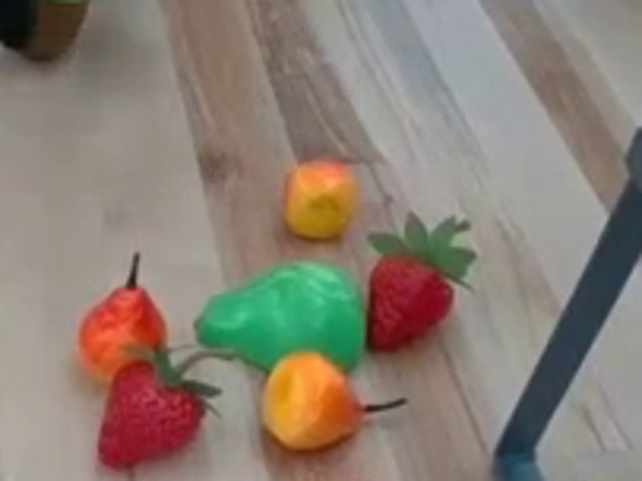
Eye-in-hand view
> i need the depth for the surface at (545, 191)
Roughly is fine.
Somewhere near 47 cm.
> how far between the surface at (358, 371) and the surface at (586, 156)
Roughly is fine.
Roughly 19 cm in a straight line.
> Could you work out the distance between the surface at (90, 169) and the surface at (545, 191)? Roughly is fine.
I get 20 cm.
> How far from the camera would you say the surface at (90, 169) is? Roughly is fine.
It's 43 cm away.
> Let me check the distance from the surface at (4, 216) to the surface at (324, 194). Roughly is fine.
My estimate is 13 cm.
